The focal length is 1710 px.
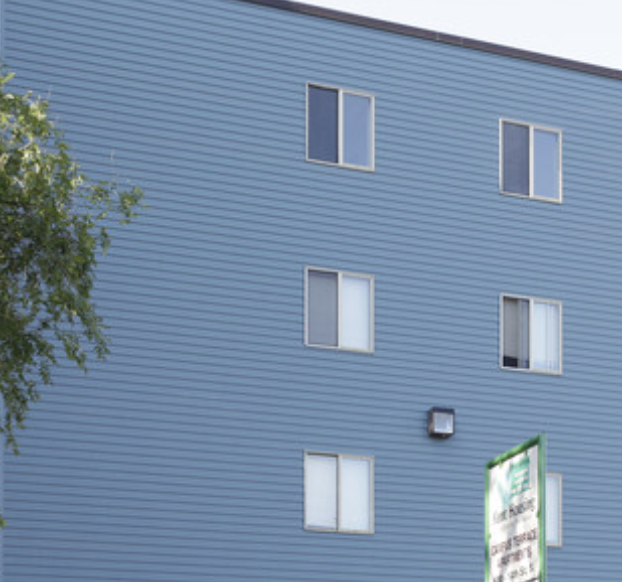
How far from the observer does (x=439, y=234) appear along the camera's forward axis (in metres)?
27.8

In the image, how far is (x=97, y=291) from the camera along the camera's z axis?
25.2 m

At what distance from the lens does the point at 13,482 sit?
24.1 metres

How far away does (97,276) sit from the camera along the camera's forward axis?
25.2 m

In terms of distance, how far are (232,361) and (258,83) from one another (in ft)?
14.5

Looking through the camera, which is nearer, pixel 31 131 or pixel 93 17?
pixel 31 131

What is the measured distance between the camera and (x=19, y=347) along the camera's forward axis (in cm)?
1636

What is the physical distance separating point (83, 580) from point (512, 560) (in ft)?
31.6

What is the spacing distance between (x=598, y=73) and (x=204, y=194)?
7663mm

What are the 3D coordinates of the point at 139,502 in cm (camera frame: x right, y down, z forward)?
(-250, 308, 2482)

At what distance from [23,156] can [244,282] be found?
1059 centimetres

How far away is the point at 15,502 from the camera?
24086mm

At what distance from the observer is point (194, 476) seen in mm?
25305

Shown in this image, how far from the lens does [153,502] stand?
81.7 feet

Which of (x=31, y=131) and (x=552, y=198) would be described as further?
(x=552, y=198)

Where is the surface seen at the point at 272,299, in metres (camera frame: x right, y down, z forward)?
(-0.59, 0.13, 26.41)

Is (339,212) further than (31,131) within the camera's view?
Yes

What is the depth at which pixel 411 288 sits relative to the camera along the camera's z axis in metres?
27.5

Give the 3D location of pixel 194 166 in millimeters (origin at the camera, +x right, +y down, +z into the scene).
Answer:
(-1775, -1895, 26142)

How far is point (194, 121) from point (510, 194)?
5609mm

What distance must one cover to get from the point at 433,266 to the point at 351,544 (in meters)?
4.76
